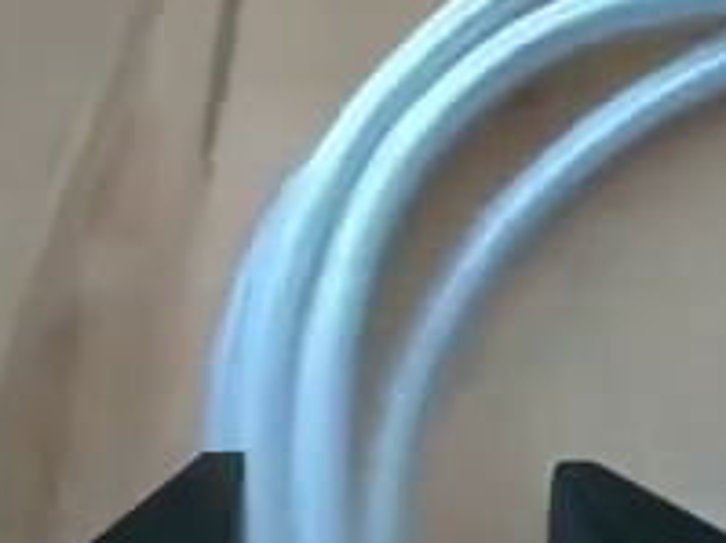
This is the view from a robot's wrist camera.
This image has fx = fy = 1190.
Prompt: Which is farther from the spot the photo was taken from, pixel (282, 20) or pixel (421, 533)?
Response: pixel (282, 20)

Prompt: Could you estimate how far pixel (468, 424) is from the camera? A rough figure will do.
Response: 14 centimetres

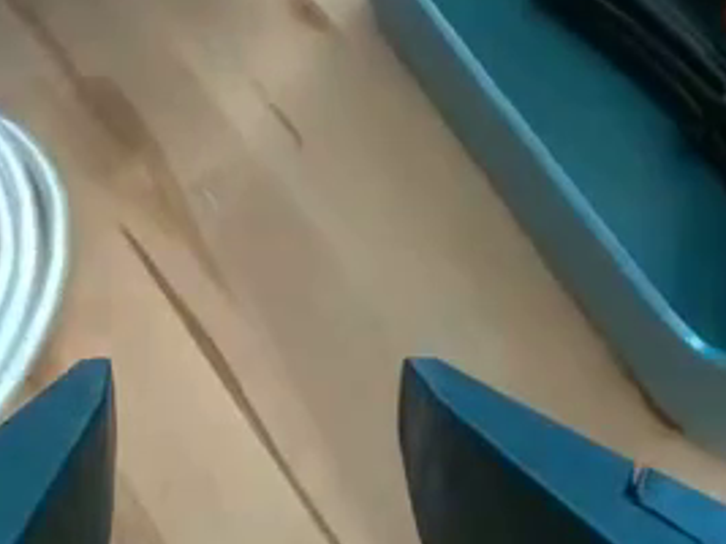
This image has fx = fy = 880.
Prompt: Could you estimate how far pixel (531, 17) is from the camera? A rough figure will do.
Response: 27 centimetres

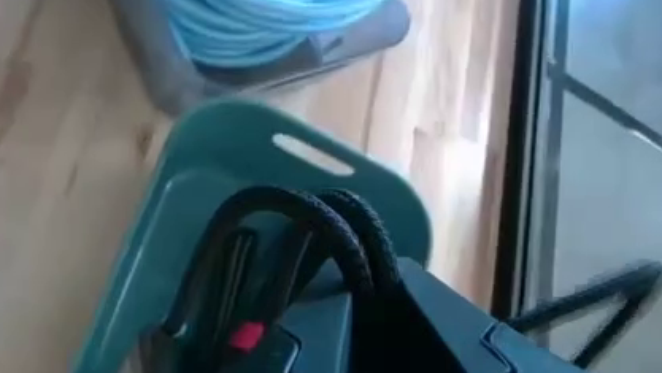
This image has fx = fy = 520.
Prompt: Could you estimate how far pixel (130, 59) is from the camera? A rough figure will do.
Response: 29 centimetres

